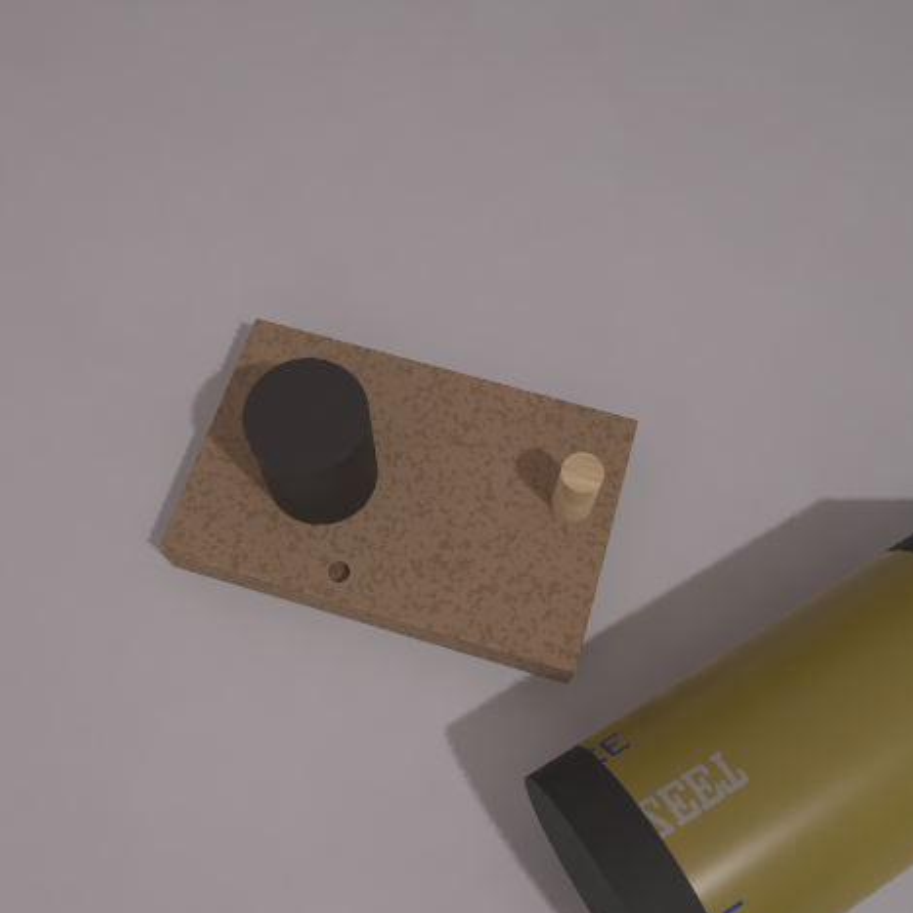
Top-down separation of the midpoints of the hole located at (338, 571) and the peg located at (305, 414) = 3.1 cm
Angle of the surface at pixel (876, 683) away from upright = 77 degrees
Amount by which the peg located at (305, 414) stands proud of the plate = 4.1 cm
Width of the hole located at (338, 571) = 0.6 cm
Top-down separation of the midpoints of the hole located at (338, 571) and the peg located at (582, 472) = 7.1 cm
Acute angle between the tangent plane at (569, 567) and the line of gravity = 90 degrees
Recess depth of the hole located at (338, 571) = 0.5 cm
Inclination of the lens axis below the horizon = 67 degrees
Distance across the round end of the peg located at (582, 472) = 1.2 cm
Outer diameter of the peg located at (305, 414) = 3.3 cm
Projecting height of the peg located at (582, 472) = 2.4 cm
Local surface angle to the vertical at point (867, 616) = 49 degrees
